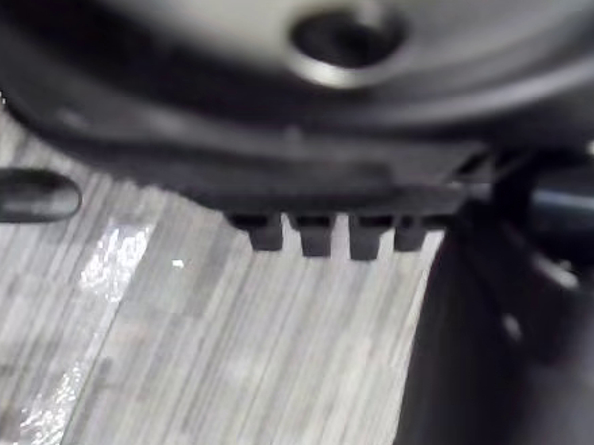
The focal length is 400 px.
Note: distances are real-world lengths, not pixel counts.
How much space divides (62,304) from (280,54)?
0.64 metres

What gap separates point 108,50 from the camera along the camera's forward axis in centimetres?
4.7

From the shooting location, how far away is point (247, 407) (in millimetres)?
694

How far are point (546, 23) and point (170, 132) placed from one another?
0.04 meters

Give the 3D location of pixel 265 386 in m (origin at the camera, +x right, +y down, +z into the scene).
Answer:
(-0.057, 0.297, 0.704)

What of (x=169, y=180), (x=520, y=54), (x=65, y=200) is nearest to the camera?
(x=520, y=54)

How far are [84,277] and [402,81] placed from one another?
63.2 centimetres

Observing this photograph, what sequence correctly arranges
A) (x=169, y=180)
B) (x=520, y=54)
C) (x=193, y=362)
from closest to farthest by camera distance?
(x=520, y=54), (x=169, y=180), (x=193, y=362)

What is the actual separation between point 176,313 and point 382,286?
392 mm

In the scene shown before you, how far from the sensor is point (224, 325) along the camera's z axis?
26.40 inches

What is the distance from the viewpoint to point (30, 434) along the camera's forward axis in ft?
1.87

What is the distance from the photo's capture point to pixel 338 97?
0.150 feet

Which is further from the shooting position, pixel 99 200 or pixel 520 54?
pixel 99 200

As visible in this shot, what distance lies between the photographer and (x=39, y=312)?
1.879 feet

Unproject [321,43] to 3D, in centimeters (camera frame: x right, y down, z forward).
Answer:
(0.3, -1.8, 4.4)

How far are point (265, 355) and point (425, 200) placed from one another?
684 mm

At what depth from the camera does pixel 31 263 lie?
56.9 cm

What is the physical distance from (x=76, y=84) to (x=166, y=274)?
2.009 feet

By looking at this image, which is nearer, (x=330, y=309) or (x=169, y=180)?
(x=169, y=180)

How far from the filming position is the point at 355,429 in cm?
79.5

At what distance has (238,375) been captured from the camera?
683 millimetres

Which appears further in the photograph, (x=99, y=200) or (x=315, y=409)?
(x=315, y=409)

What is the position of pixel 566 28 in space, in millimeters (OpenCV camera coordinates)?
(25, -18, 38)
